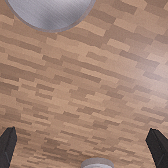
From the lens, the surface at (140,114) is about 14 inches away.
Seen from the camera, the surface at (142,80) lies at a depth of 12 inches.
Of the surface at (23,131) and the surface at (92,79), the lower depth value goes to the surface at (92,79).
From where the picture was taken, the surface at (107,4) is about 9 inches away.
